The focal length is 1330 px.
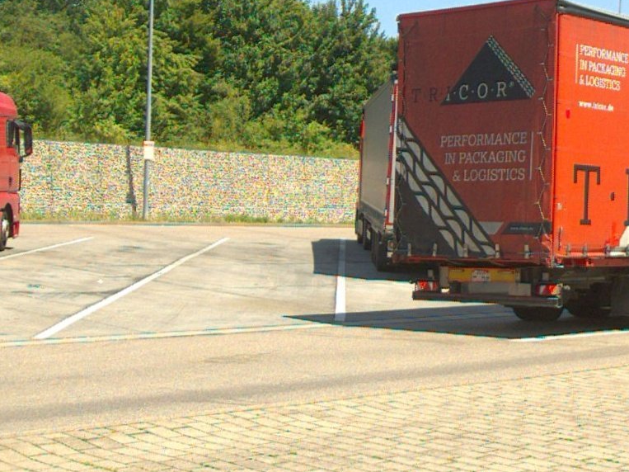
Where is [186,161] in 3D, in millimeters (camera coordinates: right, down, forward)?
(-4813, -2695, 50521)

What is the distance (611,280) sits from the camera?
59.6 feet

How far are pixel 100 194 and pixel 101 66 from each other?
601 centimetres

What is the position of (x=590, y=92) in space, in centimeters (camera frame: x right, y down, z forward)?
(350, -174, 1675)

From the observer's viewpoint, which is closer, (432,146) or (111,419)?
(111,419)

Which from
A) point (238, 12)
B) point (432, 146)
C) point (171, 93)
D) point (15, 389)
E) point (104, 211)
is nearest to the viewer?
point (15, 389)

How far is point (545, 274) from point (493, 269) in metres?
0.70

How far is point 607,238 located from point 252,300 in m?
6.44

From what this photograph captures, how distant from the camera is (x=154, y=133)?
52058 millimetres

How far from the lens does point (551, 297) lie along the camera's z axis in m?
17.7

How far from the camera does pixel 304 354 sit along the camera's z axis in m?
14.1

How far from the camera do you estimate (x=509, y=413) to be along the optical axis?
9.37 metres

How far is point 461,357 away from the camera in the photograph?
13.9 metres

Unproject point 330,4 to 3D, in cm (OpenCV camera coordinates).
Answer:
(78, -1014, 6119)

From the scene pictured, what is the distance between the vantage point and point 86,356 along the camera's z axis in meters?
13.8

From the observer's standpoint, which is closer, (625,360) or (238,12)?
(625,360)

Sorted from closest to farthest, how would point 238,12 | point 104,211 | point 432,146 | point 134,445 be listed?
point 134,445 < point 432,146 < point 104,211 < point 238,12

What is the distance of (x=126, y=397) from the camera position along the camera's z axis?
10.5 metres

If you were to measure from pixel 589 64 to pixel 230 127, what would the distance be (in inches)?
1535

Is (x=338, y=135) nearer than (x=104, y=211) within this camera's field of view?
No

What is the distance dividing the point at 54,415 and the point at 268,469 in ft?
9.41

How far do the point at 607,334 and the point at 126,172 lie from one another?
33312mm

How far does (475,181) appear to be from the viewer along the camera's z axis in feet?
54.6
